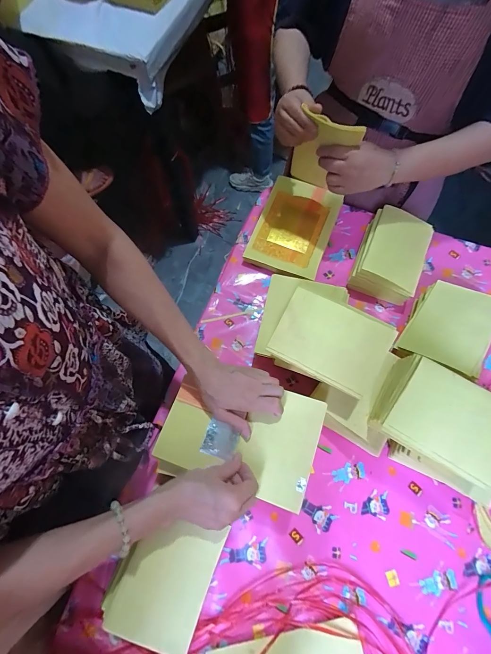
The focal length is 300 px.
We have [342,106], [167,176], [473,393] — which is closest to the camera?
[473,393]

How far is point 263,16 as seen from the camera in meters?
1.028

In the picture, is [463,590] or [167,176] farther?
[167,176]

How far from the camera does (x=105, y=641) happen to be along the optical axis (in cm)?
46.5

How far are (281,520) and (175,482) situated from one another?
0.811 feet

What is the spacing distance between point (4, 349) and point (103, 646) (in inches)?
21.18

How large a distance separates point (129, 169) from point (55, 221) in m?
1.004

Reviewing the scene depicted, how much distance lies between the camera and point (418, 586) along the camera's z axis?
491 mm

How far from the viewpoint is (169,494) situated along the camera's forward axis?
1.197 feet

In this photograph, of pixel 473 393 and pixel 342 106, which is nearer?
pixel 473 393

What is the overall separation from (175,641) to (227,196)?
163.7 centimetres

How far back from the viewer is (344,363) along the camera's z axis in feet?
1.508

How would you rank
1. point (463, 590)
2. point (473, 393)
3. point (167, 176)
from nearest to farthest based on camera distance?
point (473, 393)
point (463, 590)
point (167, 176)

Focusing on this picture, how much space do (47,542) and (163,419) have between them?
275 mm

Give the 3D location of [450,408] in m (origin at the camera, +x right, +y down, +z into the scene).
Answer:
(0.294, 0.118, 0.436)

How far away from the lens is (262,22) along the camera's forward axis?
105.6 cm

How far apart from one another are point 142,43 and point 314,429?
4.572 feet

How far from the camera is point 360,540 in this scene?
51.2 cm

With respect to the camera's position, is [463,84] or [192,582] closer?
[192,582]

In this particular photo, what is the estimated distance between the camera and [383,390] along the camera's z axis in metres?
0.491

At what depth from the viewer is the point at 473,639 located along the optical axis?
46.9 cm

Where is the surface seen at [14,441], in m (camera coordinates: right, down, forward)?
(-0.181, 0.090, 0.239)

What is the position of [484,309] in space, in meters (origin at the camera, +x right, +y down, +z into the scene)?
(0.413, -0.030, 0.525)
